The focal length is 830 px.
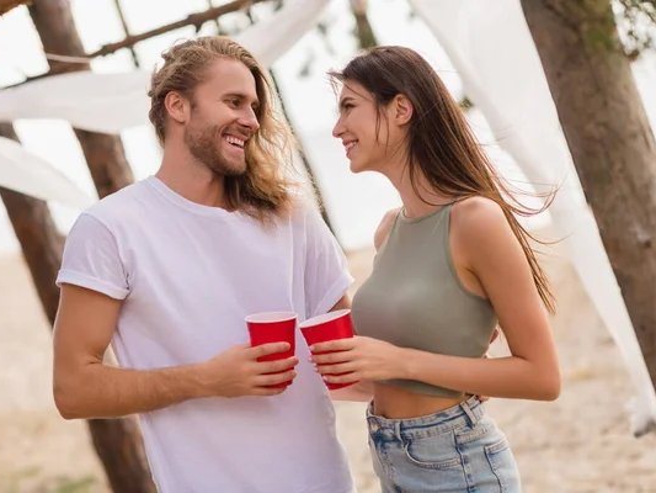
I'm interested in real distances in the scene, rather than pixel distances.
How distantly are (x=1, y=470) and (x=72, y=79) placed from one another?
5.50 metres

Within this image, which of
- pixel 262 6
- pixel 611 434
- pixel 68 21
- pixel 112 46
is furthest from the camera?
pixel 262 6

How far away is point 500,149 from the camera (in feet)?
9.43

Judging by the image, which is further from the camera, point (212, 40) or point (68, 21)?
point (68, 21)

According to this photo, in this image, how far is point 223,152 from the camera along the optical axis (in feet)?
6.20

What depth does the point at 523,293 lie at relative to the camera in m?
1.59

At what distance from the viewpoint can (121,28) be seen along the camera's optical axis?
733cm

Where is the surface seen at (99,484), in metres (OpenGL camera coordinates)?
(-1.95, -2.03, -7.07)

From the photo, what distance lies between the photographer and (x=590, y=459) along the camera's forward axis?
5.27 meters

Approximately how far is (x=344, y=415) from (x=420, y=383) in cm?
598

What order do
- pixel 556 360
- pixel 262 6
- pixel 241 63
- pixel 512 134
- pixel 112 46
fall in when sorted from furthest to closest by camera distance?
pixel 262 6 > pixel 112 46 > pixel 512 134 > pixel 241 63 > pixel 556 360

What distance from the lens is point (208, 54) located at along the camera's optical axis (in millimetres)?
1938

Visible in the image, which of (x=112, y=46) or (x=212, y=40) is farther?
(x=112, y=46)

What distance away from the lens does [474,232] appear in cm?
162

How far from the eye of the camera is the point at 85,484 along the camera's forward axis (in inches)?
278

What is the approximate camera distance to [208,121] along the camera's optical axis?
6.19 feet

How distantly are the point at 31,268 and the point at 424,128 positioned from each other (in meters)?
3.22

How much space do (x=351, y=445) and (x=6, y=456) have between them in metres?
3.59

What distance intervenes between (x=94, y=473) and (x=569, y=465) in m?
4.21

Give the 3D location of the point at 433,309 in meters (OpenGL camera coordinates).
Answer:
(0.21, -0.13, -1.65)

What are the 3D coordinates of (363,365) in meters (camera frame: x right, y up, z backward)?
(0.07, -0.22, -1.54)

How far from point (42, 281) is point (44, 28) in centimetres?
138
